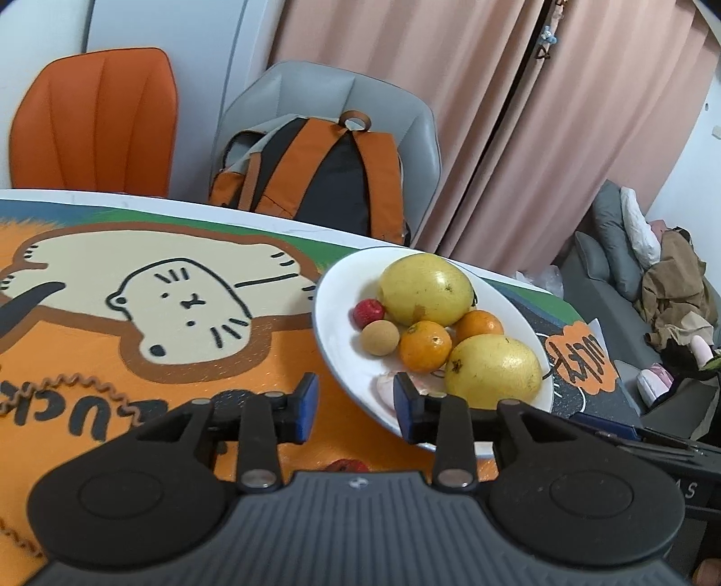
the surface at (x=321, y=44) depth (from camera) ... 102 cm
the surface at (x=509, y=110) depth (from camera) ... 121 cm
the surface at (x=374, y=201) depth (from camera) ... 58 cm
the surface at (x=128, y=319) depth (from camera) ... 21 cm
the surface at (x=395, y=28) depth (from camera) ... 97 cm
